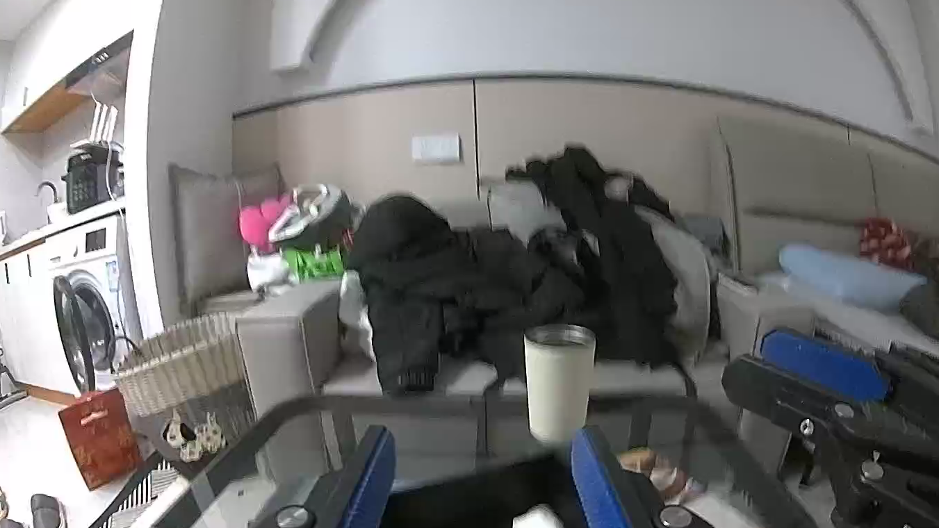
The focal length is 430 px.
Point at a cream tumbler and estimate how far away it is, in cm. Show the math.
Pixel: (558, 352)
Edge pixels: (526, 384), (591, 384)
Size in the image = 591 - 526 = 65 px
True size ≈ 7.8 cm
Distance from the camera = focal length * true size / size in the image = 430 * 7.8 / 65 = 51.6 cm
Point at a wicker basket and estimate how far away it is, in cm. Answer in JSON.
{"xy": [188, 371], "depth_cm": 93.3}
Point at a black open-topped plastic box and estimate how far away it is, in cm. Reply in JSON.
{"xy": [470, 512], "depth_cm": 34.8}
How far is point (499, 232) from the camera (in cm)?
117.1
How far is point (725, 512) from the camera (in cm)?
35.2
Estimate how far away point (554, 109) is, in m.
1.412
